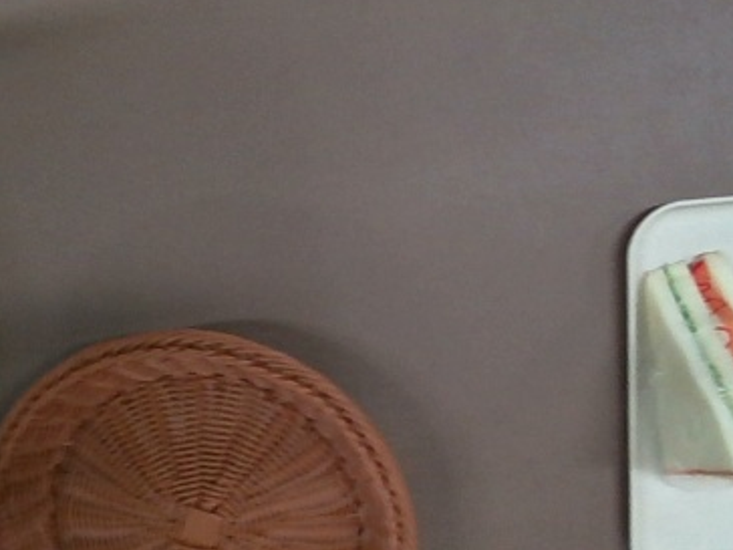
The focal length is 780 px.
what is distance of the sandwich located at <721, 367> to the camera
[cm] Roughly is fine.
approximately 48 centimeters
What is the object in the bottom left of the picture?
A round woven basket
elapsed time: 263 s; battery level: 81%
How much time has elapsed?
The elapsed time is 263 s.
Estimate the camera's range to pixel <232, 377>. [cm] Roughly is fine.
approximately 51 centimeters
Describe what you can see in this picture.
A round reddish-brown woven basket and a white tray holding a wedge-shaped sandwich sit on a plain grey-brown surface, both partly cut off by the edges of the picture.
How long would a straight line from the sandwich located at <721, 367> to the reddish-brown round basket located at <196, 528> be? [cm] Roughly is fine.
approximately 36 centimeters
